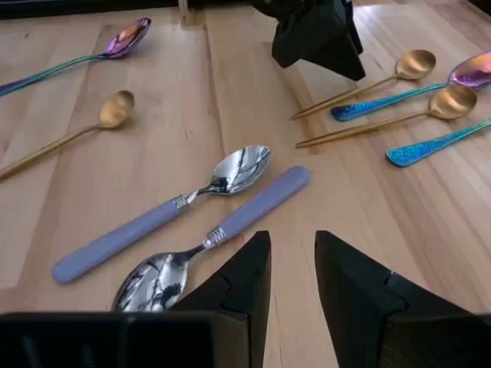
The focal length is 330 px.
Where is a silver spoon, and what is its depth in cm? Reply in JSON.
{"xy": [239, 169], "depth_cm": 24.7}
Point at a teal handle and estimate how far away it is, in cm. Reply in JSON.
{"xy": [405, 154], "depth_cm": 27.7}
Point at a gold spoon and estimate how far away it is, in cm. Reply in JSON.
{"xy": [119, 103], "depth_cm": 29.8}
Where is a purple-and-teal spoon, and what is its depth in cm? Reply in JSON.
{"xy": [123, 42], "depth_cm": 38.1}
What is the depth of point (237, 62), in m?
0.378
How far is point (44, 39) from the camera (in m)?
0.420
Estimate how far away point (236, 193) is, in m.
0.253
